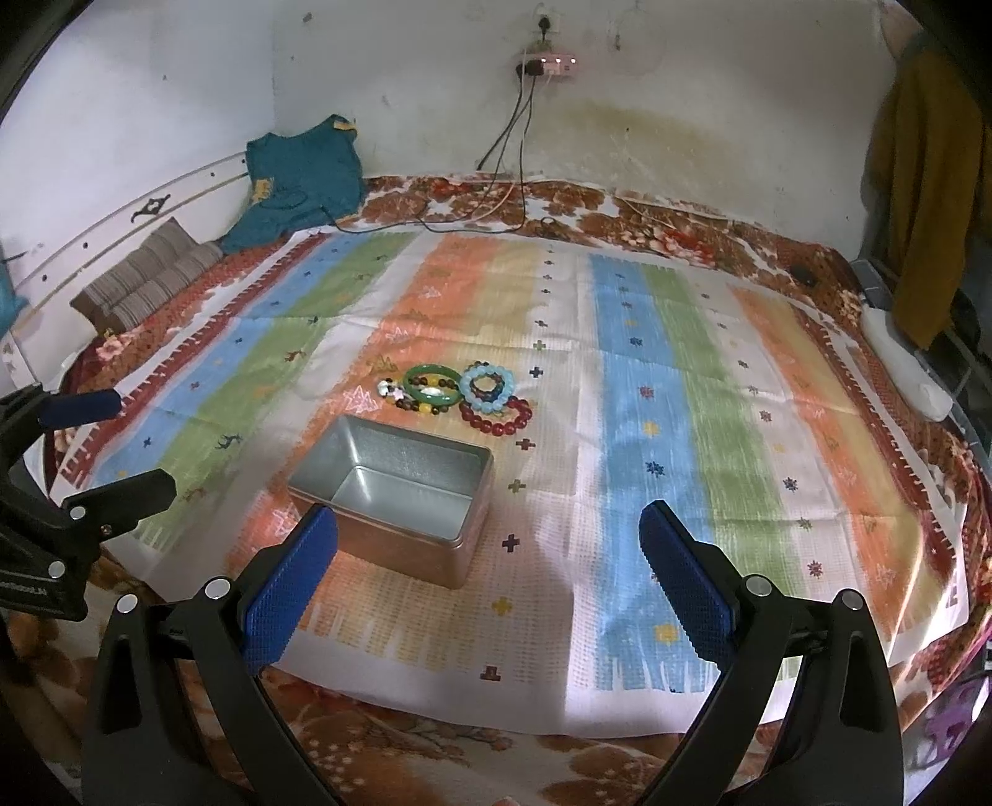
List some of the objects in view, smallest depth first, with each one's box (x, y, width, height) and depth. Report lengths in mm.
- rectangular metal tin: [288, 415, 206, 173], 326 mm
- red bead bracelet: [459, 396, 74, 40], 415 mm
- multicolored bead bracelet: [459, 362, 56, 52], 420 mm
- green bangle: [402, 364, 60, 42], 422 mm
- multicolored bead bracelet: [402, 365, 61, 42], 436 mm

